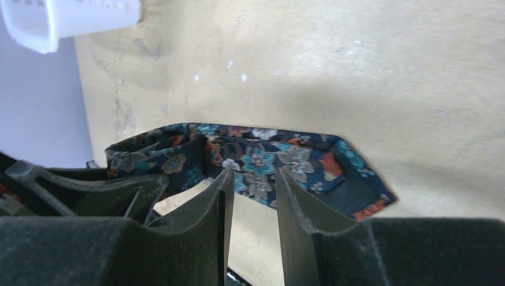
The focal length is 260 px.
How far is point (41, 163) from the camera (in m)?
0.551
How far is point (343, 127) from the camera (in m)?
0.183
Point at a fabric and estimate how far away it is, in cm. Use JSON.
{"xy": [186, 151], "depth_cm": 25.7}
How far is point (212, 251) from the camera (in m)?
0.082
